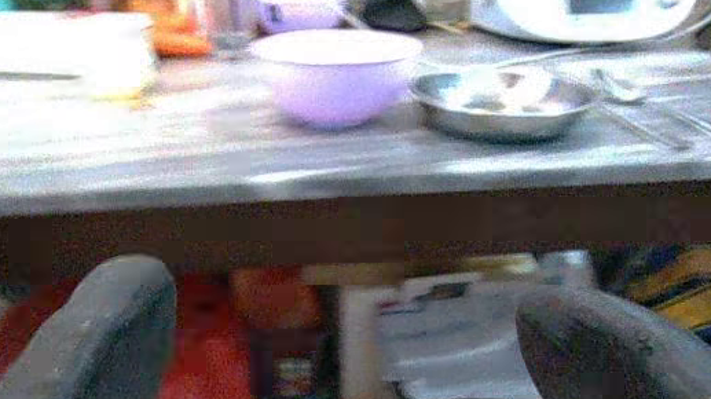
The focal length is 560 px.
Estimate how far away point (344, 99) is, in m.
0.45
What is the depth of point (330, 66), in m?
0.42
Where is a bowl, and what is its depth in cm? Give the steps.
Location: (334, 73)
Edges: (266, 79), (411, 79)
Apparent size = 411 - 266 = 145 px
True size ≈ 12.1 cm
Depth = focal length * true size / apparent size = 560 * 12.1 / 145 = 46.7 cm
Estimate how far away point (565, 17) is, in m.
0.75
